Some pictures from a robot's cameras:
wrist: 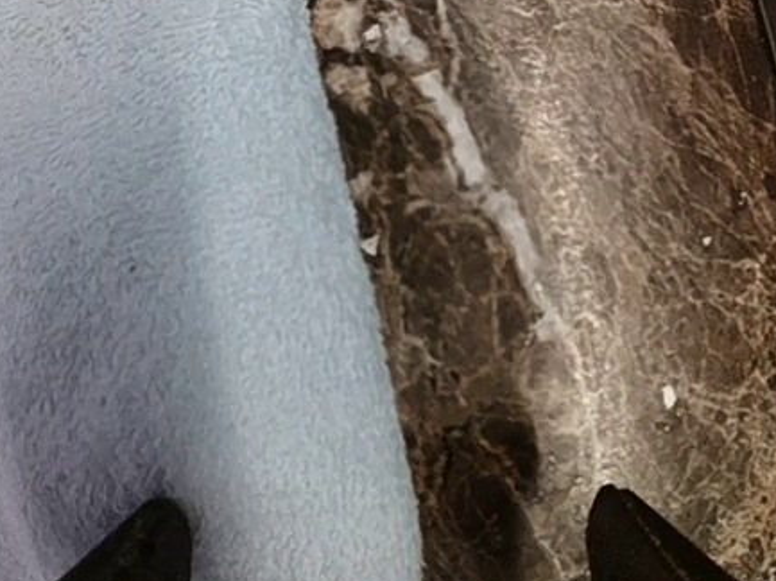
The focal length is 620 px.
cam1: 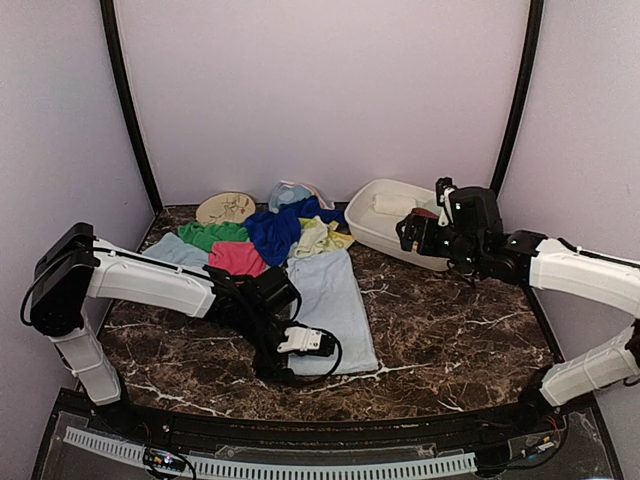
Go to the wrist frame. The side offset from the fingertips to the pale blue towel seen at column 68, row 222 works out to 5.6 cm left.
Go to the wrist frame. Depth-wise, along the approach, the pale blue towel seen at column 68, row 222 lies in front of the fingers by 2.6 cm.
